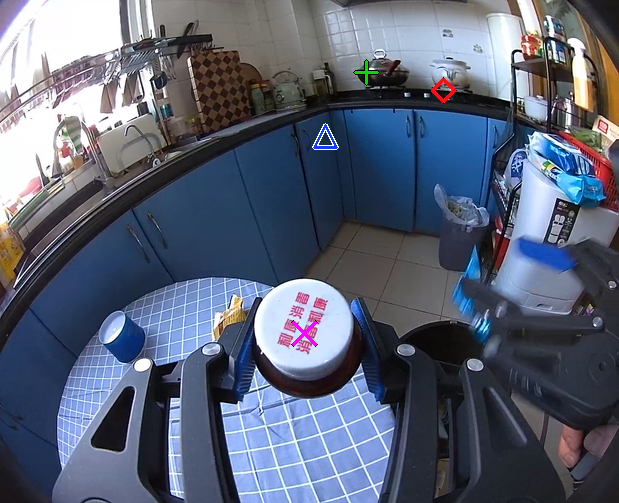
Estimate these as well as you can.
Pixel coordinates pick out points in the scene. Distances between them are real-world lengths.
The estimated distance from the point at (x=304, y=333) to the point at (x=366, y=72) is 148.6 centimeters.
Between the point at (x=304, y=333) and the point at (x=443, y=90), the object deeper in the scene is the point at (x=443, y=90).
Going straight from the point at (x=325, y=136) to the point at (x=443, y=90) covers 75.7 centimeters.
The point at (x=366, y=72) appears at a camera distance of 107.4 centimeters.
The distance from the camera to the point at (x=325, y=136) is 115.1 centimeters.
